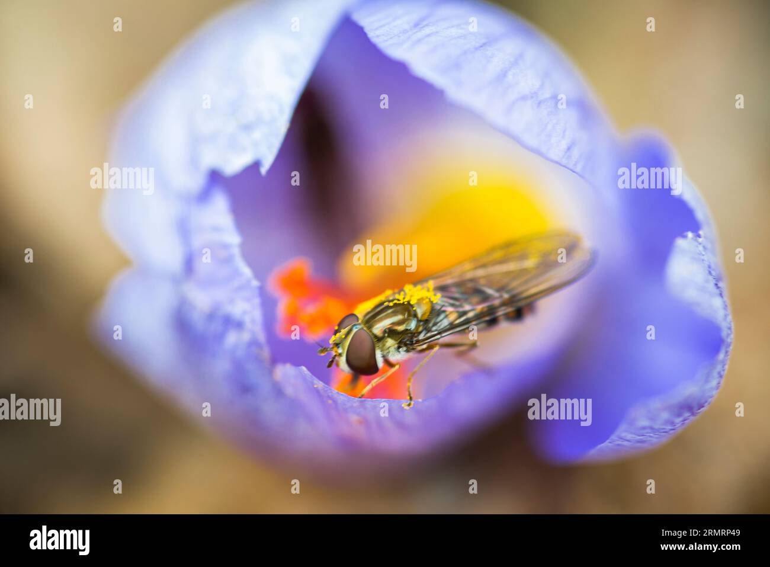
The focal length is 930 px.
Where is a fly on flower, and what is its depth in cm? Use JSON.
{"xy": [454, 305], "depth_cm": 3.4}
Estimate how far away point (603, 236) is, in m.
0.037
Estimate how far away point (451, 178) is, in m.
0.040
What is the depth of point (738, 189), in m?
0.038
